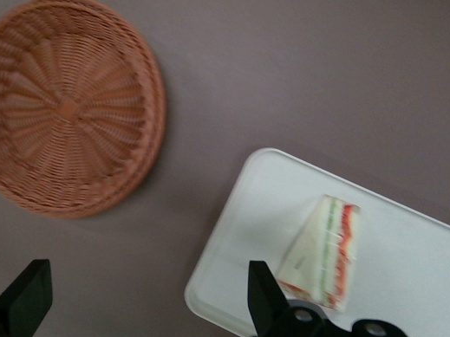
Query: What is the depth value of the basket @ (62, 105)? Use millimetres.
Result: Around 487 millimetres.
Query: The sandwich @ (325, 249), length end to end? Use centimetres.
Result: Around 14.0 centimetres.
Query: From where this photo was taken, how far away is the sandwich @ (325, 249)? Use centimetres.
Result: Around 44.1 centimetres.
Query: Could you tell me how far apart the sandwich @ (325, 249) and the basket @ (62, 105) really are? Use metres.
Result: Around 0.414 metres.
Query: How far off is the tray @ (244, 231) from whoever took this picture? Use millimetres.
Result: Around 472 millimetres.
